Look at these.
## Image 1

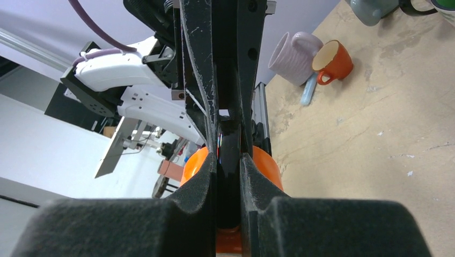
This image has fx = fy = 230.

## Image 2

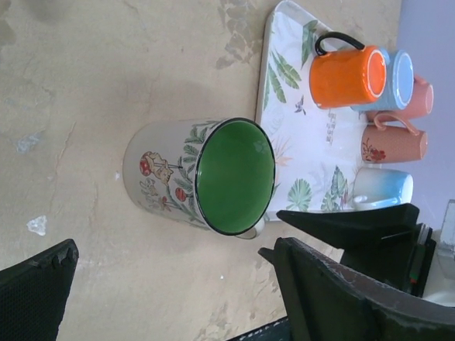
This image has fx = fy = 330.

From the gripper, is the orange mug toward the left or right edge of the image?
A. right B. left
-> A. right
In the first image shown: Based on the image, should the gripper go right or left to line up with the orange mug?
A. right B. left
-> A. right
